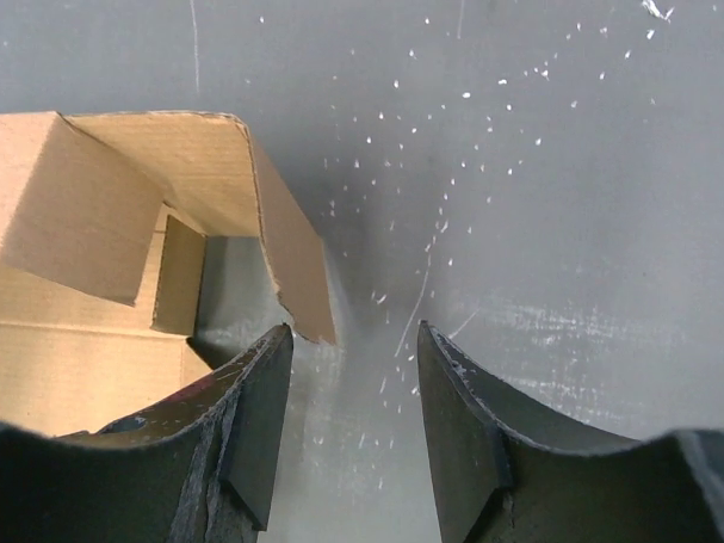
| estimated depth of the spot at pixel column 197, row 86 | 22.1 centimeters |
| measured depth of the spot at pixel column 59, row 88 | 23.4 centimeters |
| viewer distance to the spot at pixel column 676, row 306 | 18.4 centimeters |
